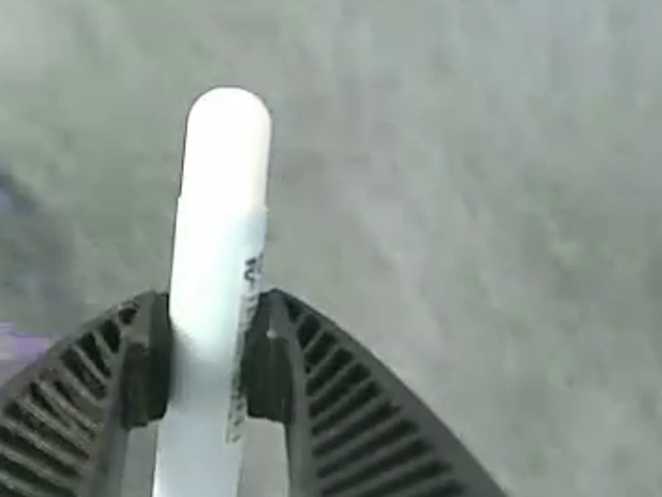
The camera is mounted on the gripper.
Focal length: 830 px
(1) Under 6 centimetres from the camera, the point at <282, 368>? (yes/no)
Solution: No.
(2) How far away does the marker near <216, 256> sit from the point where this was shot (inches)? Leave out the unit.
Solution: 4.8
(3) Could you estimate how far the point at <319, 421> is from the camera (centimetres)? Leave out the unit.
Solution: 10.5
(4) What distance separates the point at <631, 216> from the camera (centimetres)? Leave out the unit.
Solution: 28.4
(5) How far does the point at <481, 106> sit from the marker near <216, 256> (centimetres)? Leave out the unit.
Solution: 19.5
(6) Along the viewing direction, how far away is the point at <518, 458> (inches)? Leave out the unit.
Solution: 10.6
